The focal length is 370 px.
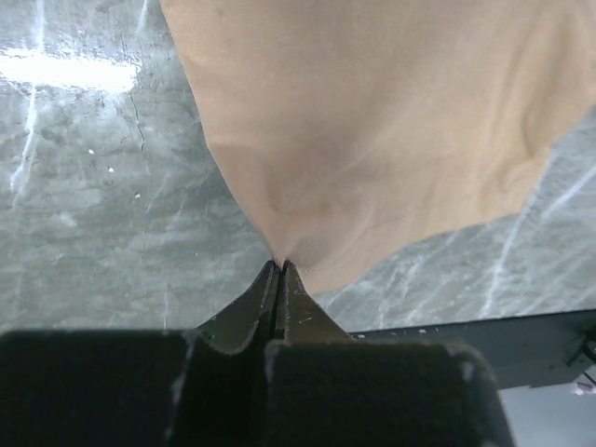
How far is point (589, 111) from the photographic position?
19.3 centimetres

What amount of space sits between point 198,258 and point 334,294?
0.304ft

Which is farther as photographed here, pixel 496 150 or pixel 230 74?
pixel 496 150

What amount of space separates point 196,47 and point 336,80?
0.188 ft

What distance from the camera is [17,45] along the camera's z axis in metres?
0.124

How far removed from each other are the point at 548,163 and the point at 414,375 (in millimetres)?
229

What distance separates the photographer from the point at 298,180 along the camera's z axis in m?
0.176

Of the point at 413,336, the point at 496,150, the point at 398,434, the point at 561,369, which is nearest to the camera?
the point at 398,434

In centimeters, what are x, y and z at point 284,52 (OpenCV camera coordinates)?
(-0.5, -6.8, 14.3)

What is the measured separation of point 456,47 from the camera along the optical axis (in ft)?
0.509

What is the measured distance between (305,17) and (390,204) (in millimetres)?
102

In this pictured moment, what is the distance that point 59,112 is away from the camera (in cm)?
13.9

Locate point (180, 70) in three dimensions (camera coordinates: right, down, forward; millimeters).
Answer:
(-45, -60, 140)

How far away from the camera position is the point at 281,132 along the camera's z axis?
0.530 feet

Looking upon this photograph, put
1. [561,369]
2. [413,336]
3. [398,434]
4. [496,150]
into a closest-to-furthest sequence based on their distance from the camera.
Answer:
[398,434] → [496,150] → [413,336] → [561,369]

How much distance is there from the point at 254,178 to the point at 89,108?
72 mm

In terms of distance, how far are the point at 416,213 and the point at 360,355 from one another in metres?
0.185

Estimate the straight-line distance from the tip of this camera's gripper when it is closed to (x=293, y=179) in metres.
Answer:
0.048

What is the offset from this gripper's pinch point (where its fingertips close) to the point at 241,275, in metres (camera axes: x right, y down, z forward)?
(-0.026, 0.011, 0.062)

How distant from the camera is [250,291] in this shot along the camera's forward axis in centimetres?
10.8

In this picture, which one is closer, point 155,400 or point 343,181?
point 155,400

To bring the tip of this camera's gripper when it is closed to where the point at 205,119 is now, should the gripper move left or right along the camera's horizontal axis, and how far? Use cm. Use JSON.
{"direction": "left", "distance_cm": 3.2}

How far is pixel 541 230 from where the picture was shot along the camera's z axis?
0.247 m

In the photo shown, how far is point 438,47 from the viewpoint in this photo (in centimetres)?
15.4

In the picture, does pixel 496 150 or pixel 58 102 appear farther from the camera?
pixel 496 150

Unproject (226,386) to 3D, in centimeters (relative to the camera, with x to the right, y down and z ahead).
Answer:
(-1.0, 2.2, 4.9)

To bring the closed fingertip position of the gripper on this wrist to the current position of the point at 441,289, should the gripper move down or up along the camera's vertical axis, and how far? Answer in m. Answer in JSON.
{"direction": "down", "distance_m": 0.028}
